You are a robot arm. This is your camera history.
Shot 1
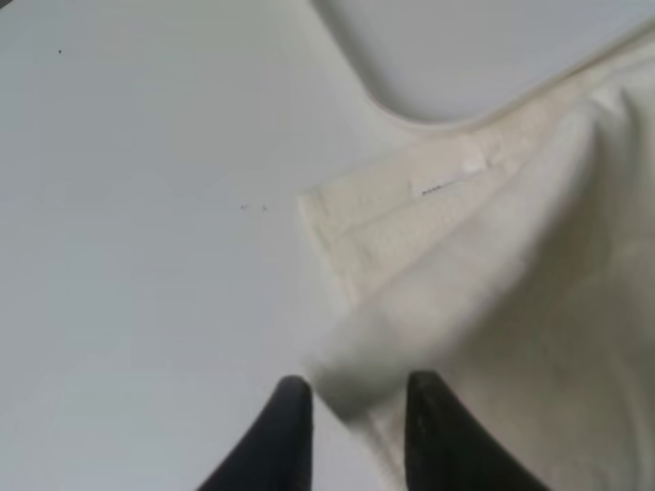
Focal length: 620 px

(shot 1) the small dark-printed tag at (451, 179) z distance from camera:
8.7 inches
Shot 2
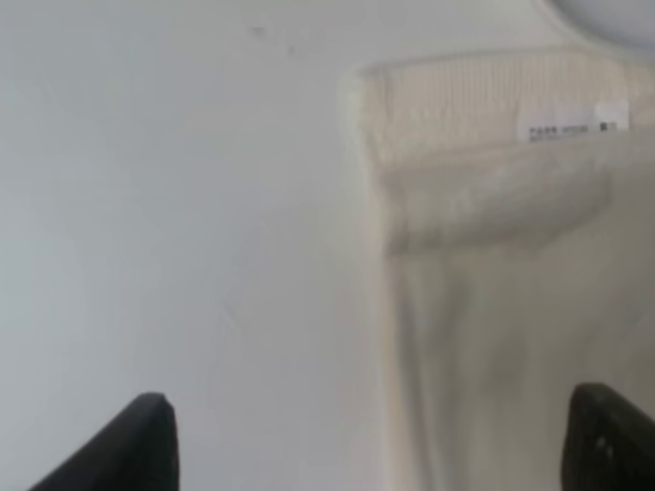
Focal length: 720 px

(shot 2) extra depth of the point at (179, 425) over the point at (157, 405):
2.6 inches
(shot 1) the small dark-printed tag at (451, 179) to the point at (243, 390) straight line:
4.1 inches
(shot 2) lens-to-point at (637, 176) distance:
7.1 inches
